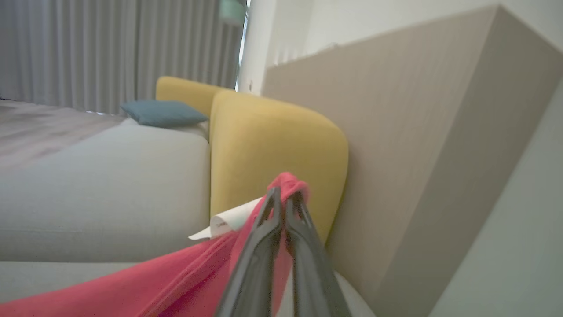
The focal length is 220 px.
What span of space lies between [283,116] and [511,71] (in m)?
0.41

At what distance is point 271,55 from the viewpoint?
1.61 m

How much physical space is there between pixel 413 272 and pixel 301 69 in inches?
35.16

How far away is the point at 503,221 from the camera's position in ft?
1.52

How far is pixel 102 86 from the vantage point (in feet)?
9.60

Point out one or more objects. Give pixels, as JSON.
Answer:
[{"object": "white label", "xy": [229, 223]}]

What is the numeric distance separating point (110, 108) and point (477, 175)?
13.057ft

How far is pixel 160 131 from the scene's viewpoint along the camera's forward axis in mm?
1295

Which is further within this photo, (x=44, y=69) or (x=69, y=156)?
(x=44, y=69)

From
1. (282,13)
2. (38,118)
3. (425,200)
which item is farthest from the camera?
(38,118)

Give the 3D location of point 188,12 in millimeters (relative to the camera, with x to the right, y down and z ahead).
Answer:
(-1288, -2276, 2942)

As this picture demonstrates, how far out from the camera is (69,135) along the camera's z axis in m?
1.92

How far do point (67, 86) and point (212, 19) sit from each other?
2.18 m

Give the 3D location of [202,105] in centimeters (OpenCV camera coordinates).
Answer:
(-92.7, -82.6, 254.7)

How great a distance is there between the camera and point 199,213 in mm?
633

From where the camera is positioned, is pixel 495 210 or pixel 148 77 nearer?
pixel 495 210

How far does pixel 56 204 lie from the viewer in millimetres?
488

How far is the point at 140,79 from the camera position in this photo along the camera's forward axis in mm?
3038
